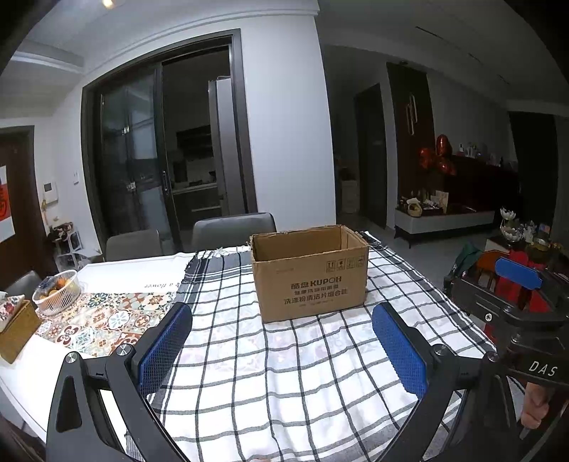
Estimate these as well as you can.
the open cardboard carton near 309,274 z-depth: 40.9 centimeters
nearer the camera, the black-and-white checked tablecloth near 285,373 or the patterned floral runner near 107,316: The black-and-white checked tablecloth
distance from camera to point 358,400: 25.0 centimeters
